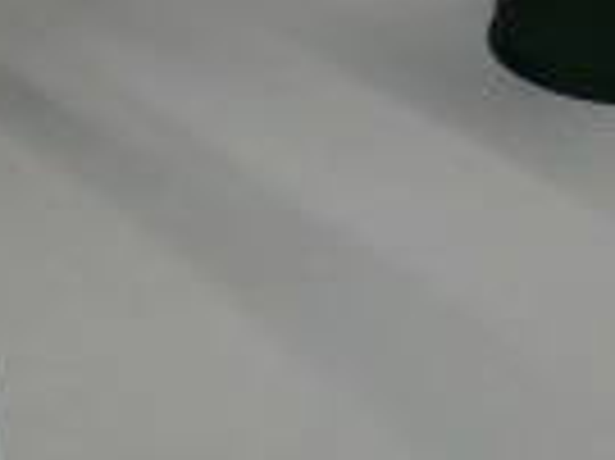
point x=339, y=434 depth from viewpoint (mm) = 203
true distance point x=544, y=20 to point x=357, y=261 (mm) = 118
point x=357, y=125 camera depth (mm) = 307
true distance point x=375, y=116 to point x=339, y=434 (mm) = 134
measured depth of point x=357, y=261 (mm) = 252
